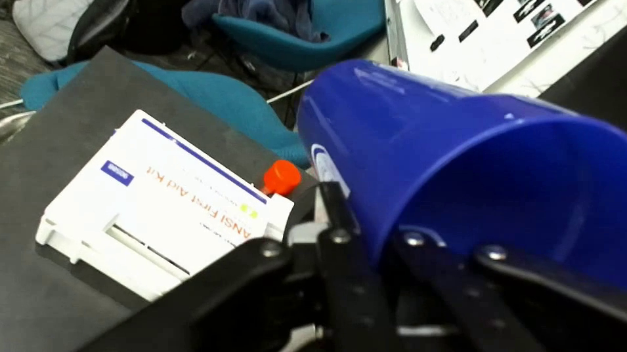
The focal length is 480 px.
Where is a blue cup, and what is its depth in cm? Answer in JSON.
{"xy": [491, 169], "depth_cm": 19.9}
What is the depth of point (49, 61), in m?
1.990
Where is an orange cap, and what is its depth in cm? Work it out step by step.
Position in the image: (281, 179)
Edge pixels: (269, 169), (291, 191)
Apparent span = sqrt((291 - 269)^2 + (191 - 169)^2) = 31 px
Physical span ≈ 5.1 cm
Distance from the camera = focal length * physical span / apparent span = 480 * 5.1 / 31 = 79.0 cm
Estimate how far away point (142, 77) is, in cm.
80.8
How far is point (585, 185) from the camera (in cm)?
17.1
